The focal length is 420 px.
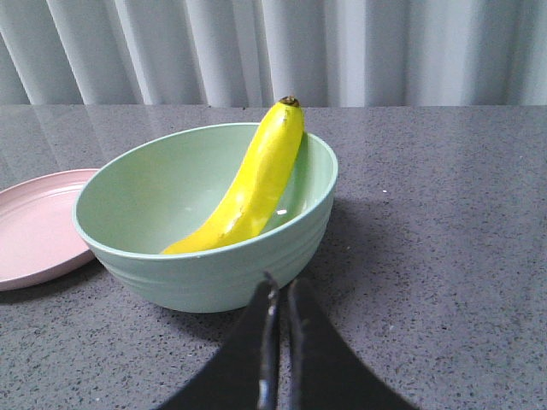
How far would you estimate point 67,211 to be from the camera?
1.588ft

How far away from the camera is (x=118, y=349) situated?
1.013 feet

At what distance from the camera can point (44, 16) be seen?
2.547 ft

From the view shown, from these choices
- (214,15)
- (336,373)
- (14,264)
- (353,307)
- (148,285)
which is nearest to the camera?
(336,373)

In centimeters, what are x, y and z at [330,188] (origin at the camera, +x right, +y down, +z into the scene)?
(3.5, -0.5, 27.7)

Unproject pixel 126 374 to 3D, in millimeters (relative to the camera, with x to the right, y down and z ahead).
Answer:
(-103, 123, 290)

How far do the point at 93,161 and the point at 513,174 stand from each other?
541mm

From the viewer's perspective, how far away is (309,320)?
0.290 ft

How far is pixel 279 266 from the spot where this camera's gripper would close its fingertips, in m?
0.15

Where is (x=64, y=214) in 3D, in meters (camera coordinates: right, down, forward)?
(-0.241, 0.021, 0.478)

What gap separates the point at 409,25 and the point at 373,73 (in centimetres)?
8.2

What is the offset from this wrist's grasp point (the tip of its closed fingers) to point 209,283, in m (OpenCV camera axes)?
(-0.042, 0.022, 0.141)

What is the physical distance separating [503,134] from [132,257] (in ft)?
1.55

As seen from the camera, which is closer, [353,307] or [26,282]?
[353,307]

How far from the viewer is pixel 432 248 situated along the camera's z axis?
36.0 centimetres

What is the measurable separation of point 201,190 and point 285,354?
33.3 cm

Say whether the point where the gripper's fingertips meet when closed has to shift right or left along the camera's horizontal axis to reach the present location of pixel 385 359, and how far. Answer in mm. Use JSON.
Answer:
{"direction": "right", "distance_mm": 70}

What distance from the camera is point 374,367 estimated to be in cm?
27.0

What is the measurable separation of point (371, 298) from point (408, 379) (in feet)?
0.23

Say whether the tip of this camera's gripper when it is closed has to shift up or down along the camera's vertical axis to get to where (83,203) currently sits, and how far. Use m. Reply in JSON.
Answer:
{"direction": "up", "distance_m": 0.026}

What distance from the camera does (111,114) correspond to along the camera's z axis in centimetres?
79.2

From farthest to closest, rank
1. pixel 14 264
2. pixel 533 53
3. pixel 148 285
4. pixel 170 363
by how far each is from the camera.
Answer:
1. pixel 533 53
2. pixel 14 264
3. pixel 170 363
4. pixel 148 285

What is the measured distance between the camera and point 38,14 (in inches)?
30.50

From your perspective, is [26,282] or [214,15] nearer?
[26,282]

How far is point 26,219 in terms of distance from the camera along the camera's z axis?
0.48m

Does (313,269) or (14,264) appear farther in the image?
(14,264)

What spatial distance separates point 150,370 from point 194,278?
8.6 cm
